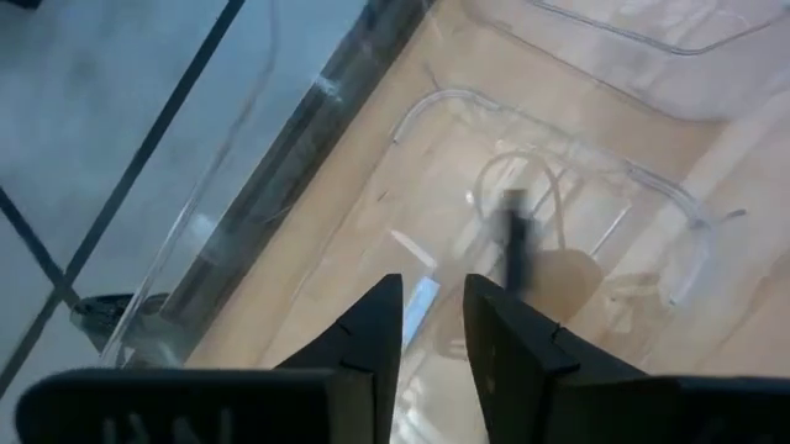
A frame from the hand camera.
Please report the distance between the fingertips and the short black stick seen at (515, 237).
84 millimetres.

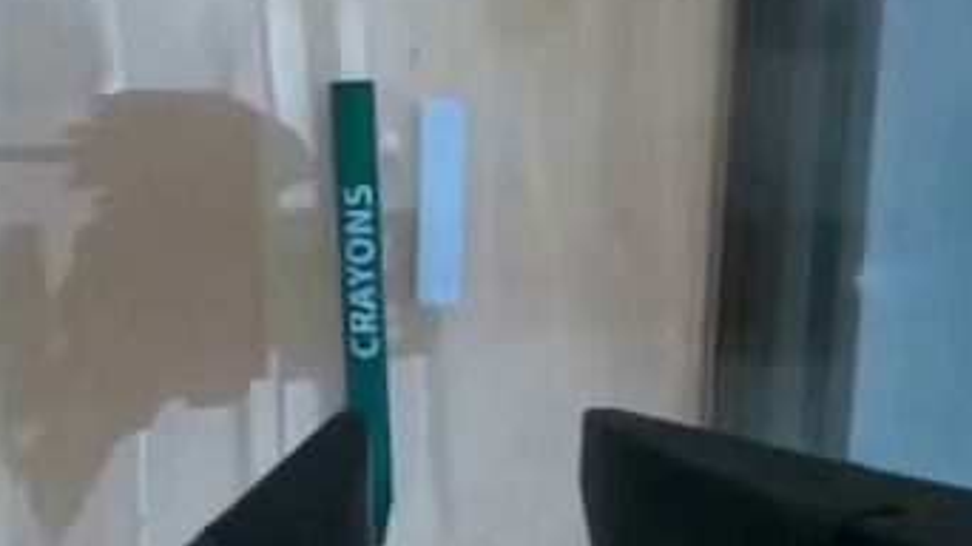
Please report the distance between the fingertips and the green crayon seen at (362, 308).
79 millimetres.

